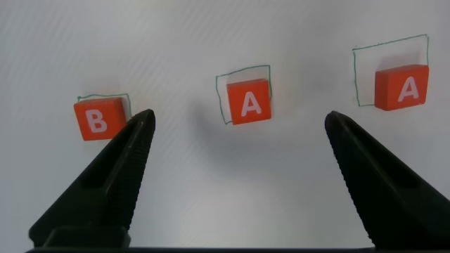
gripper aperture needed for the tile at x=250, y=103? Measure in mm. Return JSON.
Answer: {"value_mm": 29}
